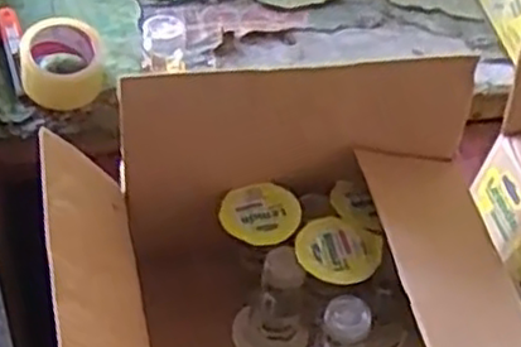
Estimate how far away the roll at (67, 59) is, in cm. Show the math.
Edges: (62, 17), (62, 113)
Physical span ≈ 11.3 cm
Apparent span = 113 − 17 = 96 px
Focal length ≈ 830 px
Distance = focal length × physical span / apparent span = 830 × 11.3 / 96 = 97.7 cm
